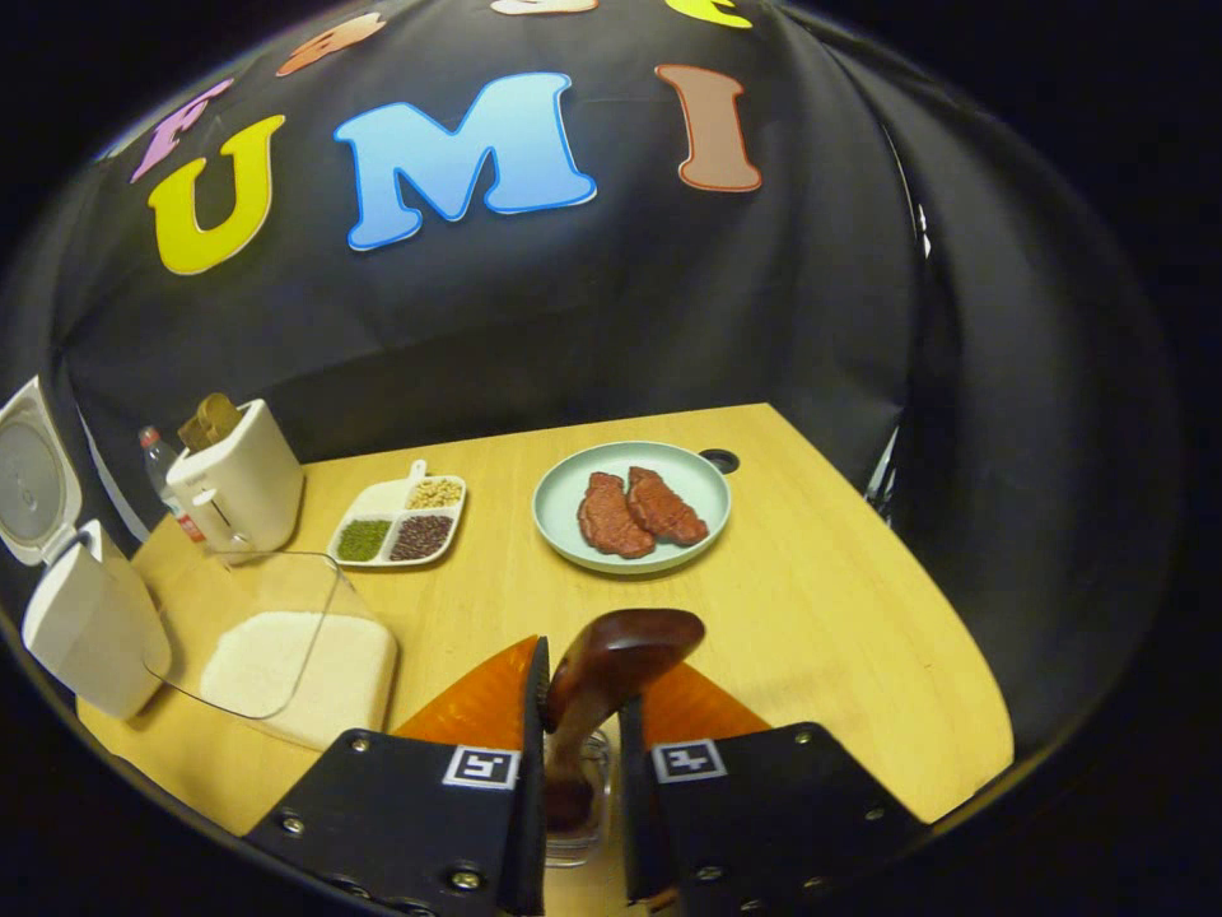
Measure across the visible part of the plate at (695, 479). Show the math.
Actual size ≈ 19.9 cm
Edge pixels: (533, 507), (730, 507)
Apparent size = 730 - 533 = 197 px
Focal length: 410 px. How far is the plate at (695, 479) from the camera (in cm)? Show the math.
Distance from the camera = focal length · actual size / apparent size = 410 · 19.9 / 197 = 41.4 cm
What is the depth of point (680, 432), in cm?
53.3
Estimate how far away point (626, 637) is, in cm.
7.2
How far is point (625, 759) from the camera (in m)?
0.068
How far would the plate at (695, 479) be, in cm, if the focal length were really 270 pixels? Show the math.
Distance from the camera = focal length · actual size / apparent size = 270 · 19.9 / 197 = 27.3 cm
